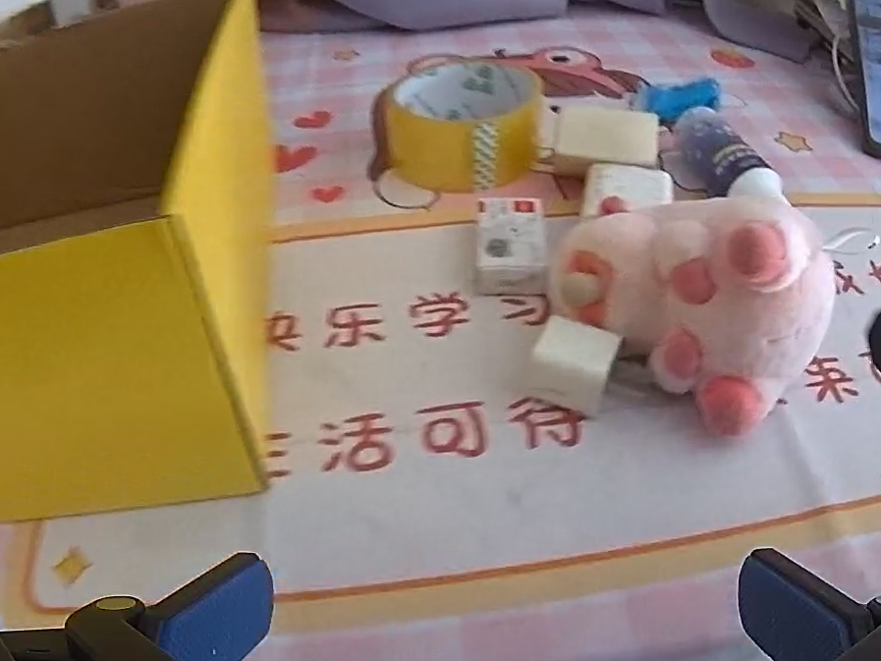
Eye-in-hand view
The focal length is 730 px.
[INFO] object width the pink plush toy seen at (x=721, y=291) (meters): 0.093
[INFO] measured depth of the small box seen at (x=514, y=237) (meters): 0.327
